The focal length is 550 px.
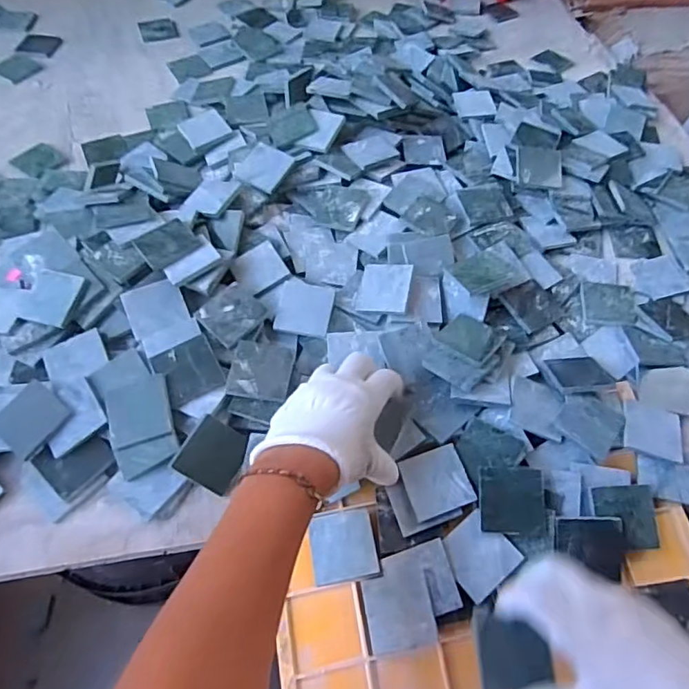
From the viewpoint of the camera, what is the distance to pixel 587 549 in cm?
39.5

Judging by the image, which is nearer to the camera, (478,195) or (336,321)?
(336,321)

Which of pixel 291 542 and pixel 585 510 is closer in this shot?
pixel 291 542

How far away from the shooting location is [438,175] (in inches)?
23.97

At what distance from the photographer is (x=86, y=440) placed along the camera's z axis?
18.86 inches

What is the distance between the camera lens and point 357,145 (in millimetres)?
615

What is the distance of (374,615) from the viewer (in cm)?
40.0

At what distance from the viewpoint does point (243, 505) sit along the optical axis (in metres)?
0.315

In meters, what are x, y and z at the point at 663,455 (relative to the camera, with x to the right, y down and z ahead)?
(0.263, 0.091, 0.427)

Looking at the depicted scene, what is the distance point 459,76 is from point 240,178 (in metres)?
0.337

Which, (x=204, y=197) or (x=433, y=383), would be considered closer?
(x=433, y=383)

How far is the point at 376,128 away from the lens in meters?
0.650

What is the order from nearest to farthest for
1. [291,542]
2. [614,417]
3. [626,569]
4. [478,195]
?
[291,542] < [626,569] < [614,417] < [478,195]

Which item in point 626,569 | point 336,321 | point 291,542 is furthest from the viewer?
point 336,321

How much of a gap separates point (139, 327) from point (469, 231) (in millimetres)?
334

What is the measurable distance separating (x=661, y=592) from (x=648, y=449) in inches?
4.23

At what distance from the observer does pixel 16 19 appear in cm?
87.1

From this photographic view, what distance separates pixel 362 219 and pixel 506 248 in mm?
152

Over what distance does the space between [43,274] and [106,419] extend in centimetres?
16.5

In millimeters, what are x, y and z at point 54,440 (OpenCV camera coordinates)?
(-237, 79, 480)

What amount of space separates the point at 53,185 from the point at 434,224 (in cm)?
45.0

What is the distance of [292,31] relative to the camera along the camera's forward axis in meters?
0.839

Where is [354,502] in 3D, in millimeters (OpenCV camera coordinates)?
(11, 127, 446)
